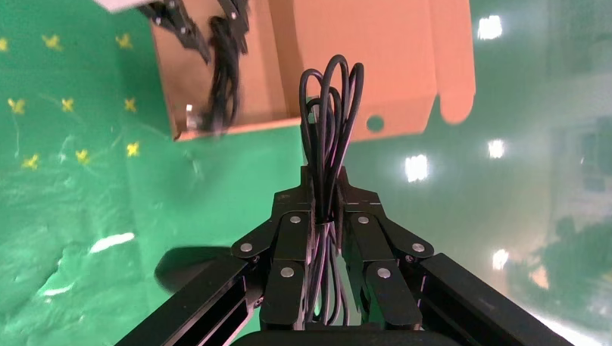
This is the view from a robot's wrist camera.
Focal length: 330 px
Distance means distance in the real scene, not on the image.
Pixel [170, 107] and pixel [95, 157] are 10.6 centimeters apart.
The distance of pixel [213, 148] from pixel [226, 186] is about 5.7 centimeters.
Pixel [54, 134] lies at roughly 36.2 centimeters from the camera.
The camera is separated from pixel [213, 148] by 46.6 centimeters.
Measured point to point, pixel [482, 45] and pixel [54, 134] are 76.9 centimeters apart.
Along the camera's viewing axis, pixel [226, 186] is 47.7 centimeters out.
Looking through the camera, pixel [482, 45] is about 69.8 centimeters away.
